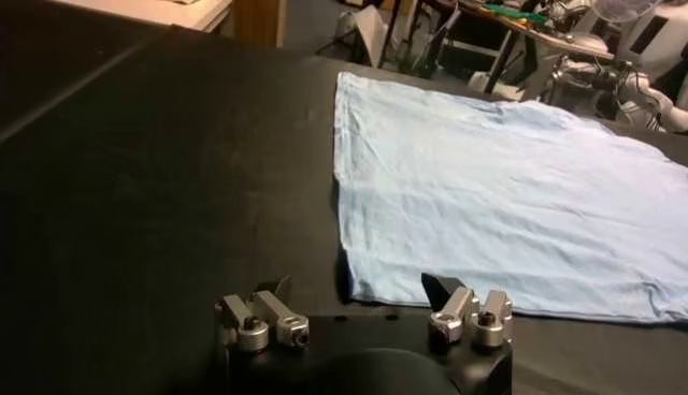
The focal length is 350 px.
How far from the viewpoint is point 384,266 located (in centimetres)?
25.4

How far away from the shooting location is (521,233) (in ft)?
1.071

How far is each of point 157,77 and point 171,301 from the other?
0.314 m

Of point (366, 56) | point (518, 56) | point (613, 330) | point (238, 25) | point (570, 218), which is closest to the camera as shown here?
point (613, 330)

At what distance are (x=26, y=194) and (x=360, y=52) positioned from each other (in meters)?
3.410

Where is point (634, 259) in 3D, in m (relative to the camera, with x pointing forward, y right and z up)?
(0.340, 0.283, -0.059)

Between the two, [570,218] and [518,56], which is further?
[518,56]

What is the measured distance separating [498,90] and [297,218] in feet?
9.210

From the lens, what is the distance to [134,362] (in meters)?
0.170

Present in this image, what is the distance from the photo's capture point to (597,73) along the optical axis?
5.103 feet

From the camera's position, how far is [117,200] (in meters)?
0.248

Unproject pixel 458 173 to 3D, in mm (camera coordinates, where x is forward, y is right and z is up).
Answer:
(395, 127, 28)

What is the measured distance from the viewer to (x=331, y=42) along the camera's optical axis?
11.443 ft

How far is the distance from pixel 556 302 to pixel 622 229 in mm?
191

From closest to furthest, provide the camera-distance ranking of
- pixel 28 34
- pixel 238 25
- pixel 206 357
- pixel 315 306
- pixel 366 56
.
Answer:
pixel 206 357 → pixel 315 306 → pixel 28 34 → pixel 238 25 → pixel 366 56

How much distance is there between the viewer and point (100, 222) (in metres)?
0.230

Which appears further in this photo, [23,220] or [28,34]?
[28,34]

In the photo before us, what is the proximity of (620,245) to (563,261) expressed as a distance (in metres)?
0.103

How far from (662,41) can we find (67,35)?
220.3 centimetres

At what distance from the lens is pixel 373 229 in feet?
0.934

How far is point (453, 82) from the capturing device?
11.420ft

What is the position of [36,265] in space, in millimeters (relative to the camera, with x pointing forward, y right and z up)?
(198, -174, -38)

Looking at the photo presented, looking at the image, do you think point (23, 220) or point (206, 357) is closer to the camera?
point (206, 357)
